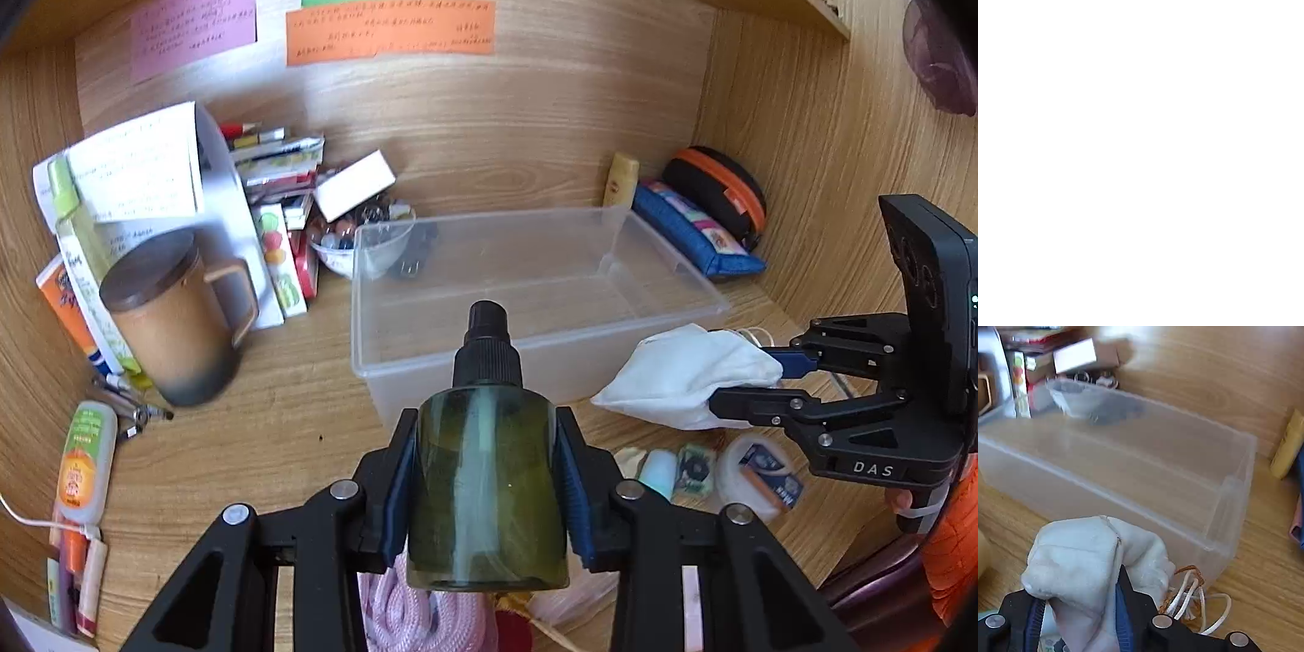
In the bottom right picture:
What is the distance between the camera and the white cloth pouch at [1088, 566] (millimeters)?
100 millimeters
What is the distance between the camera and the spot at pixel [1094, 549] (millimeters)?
106 millimeters
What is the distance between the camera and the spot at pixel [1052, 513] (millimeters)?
218 millimeters
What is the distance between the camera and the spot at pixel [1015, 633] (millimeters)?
64 millimeters
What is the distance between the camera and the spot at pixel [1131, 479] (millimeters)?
291 millimeters
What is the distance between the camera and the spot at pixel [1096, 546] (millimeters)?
108 millimeters
